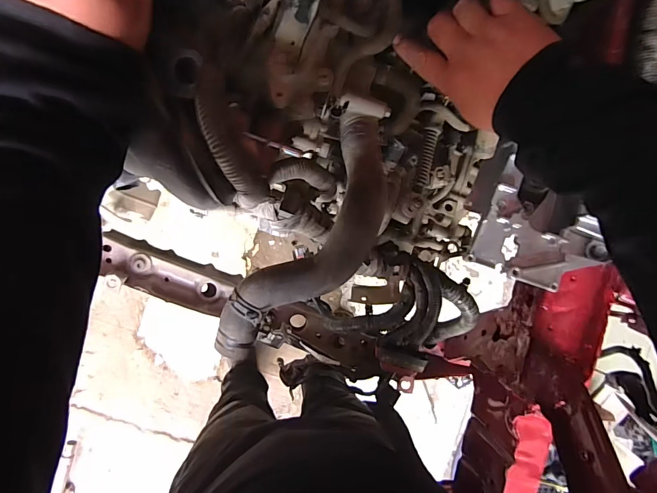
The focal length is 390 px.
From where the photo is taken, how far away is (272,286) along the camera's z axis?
0.38m

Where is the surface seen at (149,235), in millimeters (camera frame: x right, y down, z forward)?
(-570, -34, 1217)

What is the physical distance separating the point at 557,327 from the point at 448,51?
0.41 m

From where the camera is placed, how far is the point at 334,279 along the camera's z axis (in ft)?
1.25

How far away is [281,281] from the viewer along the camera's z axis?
377mm

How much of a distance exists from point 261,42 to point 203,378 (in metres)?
1.26

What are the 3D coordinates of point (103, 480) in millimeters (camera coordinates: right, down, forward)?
(-779, 807, 1319)

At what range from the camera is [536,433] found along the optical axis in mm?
564

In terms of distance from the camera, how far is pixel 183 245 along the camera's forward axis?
1297 mm

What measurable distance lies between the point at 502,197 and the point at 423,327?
0.702 feet

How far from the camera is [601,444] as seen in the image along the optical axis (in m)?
0.42

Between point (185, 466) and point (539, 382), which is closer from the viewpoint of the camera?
point (539, 382)

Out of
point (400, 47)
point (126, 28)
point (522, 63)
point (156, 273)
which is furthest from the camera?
point (156, 273)

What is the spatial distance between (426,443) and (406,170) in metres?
1.21

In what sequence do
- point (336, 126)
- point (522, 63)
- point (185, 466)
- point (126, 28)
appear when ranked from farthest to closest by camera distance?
1. point (185, 466)
2. point (336, 126)
3. point (522, 63)
4. point (126, 28)

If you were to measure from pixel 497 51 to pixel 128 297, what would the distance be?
1332 millimetres

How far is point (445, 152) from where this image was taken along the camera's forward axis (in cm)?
59.1

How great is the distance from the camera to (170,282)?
80.7cm

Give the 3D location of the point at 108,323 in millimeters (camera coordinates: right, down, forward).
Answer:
(-759, 267, 1318)

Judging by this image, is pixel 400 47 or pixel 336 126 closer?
pixel 400 47

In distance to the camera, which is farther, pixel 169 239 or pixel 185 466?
pixel 169 239

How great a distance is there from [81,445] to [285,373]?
0.98 metres

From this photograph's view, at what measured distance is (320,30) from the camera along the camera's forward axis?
36.1cm
